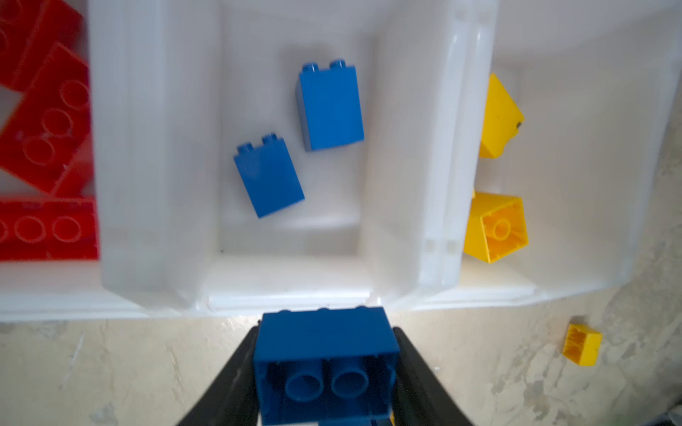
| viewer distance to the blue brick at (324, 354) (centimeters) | 7.6 |
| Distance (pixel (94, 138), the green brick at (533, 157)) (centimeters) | Not visible. |
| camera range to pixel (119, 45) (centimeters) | 7.4 |
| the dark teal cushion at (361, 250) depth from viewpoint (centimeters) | No dark teal cushion in view. |
